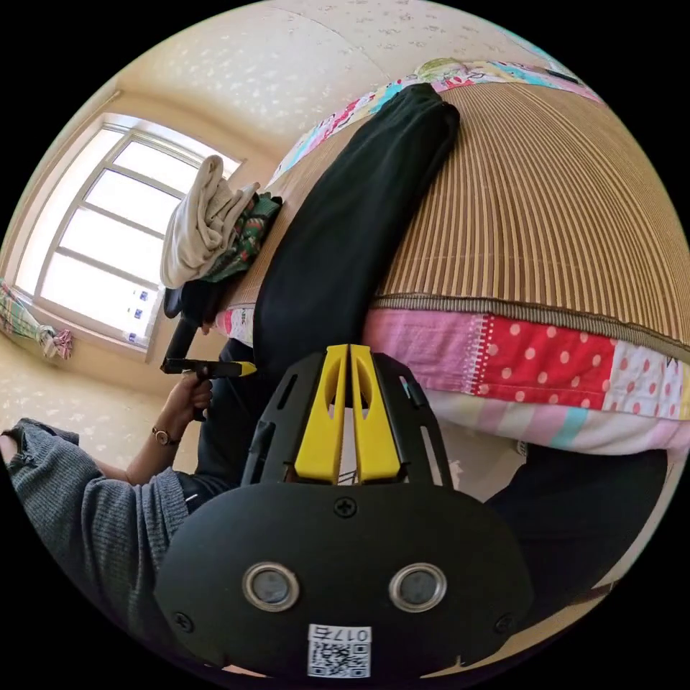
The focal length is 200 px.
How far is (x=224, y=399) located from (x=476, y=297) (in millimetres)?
443

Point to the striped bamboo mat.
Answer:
(546, 208)

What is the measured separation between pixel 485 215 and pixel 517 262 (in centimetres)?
5.7

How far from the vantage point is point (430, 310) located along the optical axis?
0.147 meters

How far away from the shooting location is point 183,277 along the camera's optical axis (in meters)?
0.421

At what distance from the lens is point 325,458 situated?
0.062m

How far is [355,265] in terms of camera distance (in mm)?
188

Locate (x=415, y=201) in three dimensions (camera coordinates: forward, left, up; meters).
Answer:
(0.179, -0.077, 0.166)

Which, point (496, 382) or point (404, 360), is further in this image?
point (404, 360)

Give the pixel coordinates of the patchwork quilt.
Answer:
(546, 359)

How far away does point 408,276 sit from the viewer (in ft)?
0.546

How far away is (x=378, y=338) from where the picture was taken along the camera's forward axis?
0.589 ft

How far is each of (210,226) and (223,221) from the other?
0.120 feet

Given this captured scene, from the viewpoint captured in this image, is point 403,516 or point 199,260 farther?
point 199,260

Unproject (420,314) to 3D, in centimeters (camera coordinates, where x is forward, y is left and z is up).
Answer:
(15.3, -5.9, 3.0)

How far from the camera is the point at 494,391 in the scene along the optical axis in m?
0.119

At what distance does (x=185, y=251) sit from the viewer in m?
0.349

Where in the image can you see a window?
(108, 237)

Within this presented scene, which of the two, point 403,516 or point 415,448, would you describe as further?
point 415,448

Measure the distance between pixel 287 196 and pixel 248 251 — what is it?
0.265 metres
